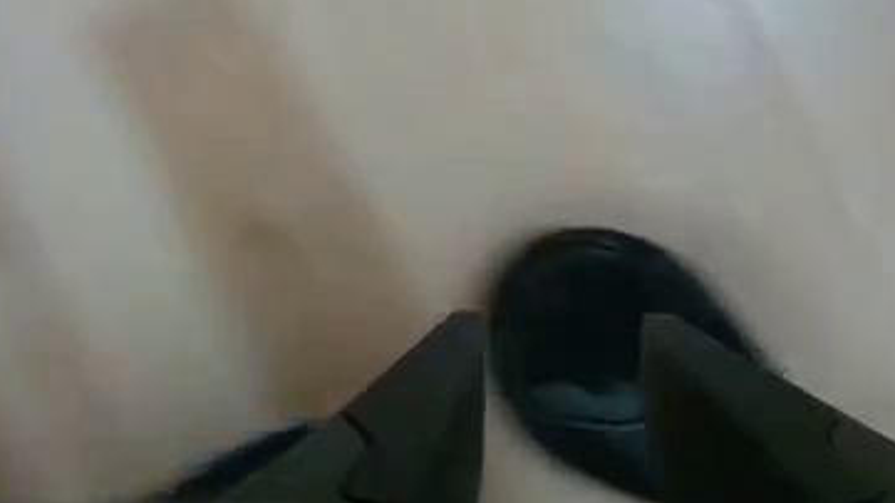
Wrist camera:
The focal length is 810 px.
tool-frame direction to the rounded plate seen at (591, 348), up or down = down
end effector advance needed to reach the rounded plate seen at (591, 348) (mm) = 59
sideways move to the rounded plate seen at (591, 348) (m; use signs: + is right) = +0.012
